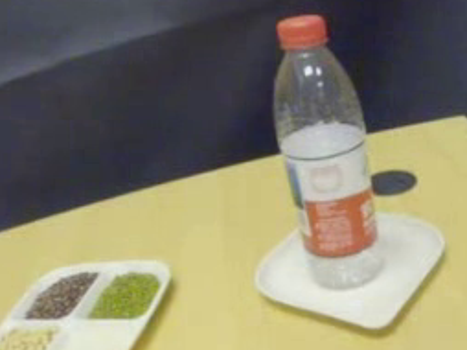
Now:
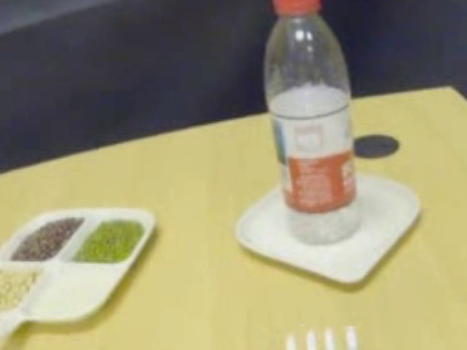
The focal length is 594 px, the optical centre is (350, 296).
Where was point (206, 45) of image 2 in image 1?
[213, 85]
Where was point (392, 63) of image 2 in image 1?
[402, 94]
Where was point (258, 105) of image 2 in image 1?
[270, 147]
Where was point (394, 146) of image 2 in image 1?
[411, 181]
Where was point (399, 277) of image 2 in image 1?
[428, 318]
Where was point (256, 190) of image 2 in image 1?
[273, 236]
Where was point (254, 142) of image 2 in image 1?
[269, 186]
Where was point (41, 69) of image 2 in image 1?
[46, 118]
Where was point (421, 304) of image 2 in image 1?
[454, 345]
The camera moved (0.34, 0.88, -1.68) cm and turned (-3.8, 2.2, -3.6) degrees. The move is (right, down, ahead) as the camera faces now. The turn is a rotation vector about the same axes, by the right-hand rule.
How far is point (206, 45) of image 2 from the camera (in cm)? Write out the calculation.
Match in image 1: (213, 85)
Lens distortion: too large to triangulate
Depth ≈ 78.0 cm
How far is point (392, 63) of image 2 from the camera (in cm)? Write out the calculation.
Match in image 1: (402, 94)
Lens distortion: too large to triangulate
Depth ≈ 86.8 cm
